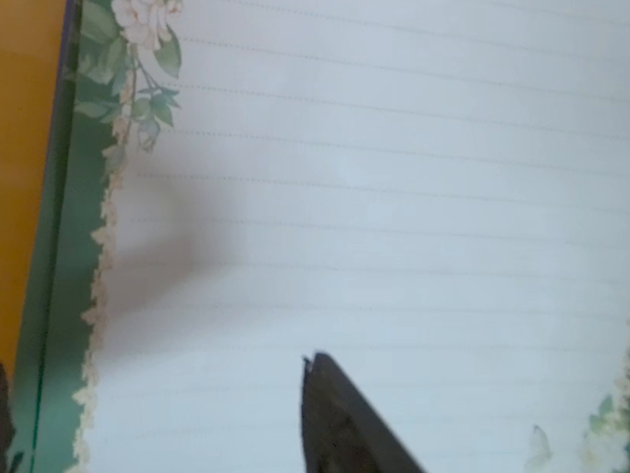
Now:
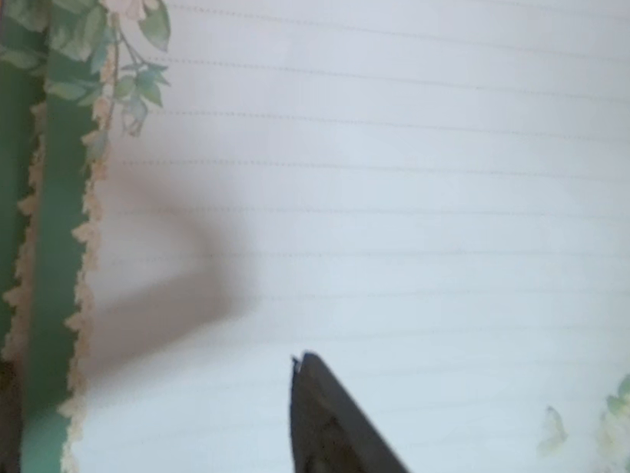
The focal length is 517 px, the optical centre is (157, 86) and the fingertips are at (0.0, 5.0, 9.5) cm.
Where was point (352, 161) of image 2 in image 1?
[344, 182]
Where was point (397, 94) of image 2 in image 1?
[385, 121]
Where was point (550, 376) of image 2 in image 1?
[536, 395]
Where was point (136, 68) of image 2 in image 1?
[151, 92]
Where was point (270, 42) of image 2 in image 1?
[269, 72]
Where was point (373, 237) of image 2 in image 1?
[363, 253]
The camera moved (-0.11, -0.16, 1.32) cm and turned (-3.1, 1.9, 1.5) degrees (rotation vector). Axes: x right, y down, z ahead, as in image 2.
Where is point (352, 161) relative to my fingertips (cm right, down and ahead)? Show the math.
Match in image 1: (344, 182)
Lens distortion: small
Without the rotation = (344, 182) rotated by (3.1, -1.9, -1.5) degrees = (325, 148)
Shift in x = 325 - 352 = -27 px
Pixels from centre = 325 - 157 = 168 px
Depth = (focal length · move right - pixels from centre · move ahead) / shift = (517 · (-0.11) - 168 · 1.32) / (-27) = (-56.87 - 221.76) / (-27) = -278.63 / (-27) = 10.3 cm
Right of the camera = (x - centre x) · depth / focal length = (352 - 157) · 10.3 / 517 = 3.9 cm
Down from the camera = (y - centre y) · depth / focal length = (161 - 86) · 10.3 / 517 = 1.5 cm
Offset = (right, down, depth) - fingertips = (3.9, 1.5, 10.3) - (0.0, 5.0, 9.5) = (3.9, -3.5, 0.8) cm
If I closed now, would that point be between the fingertips? no
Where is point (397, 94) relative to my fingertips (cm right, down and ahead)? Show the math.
Match in image 1: (385, 121)
Lens distortion: small
Without the rotation = (385, 121) rotated by (3.1, -1.9, -1.5) degrees = (365, 87)
Shift in x = 365 - 397 = -32 px
Pixels from centre = 365 - 157 = 208 px
Depth = (focal length · move right - pixels from centre · move ahead) / shift = (517 · (-0.11) - 208 · 1.32) / (-32) = (-56.87 - 274.56) / (-32) = -331.43 / (-32) = 10.4 cm
Right of the camera = (x - centre x) · depth / focal length = (397 - 157) · 10.4 / 517 = 4.8 cm
Down from the camera = (y - centre y) · depth / focal length = (94 - 86) · 10.4 / 517 = 0.2 cm
Offset = (right, down, depth) - fingertips = (4.8, 0.2, 10.4) - (0.0, 5.0, 9.5) = (4.8, -4.8, 0.9) cm
If I closed now, would that point be between the fingertips? no
